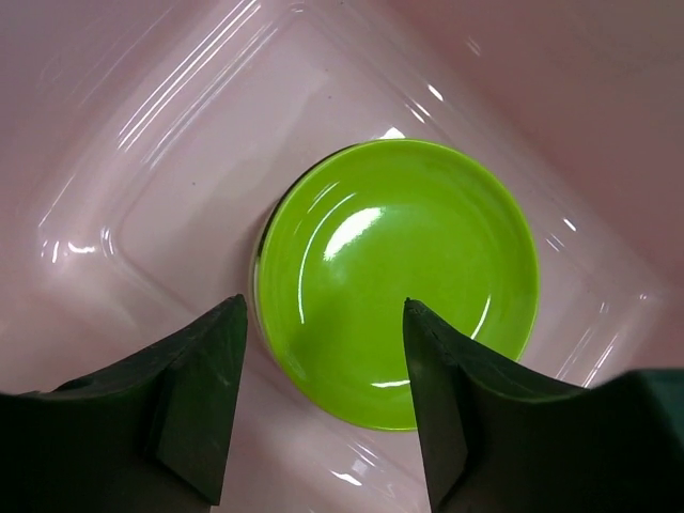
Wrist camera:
Can you see a glossy lime-green plate? (yes/no) Yes
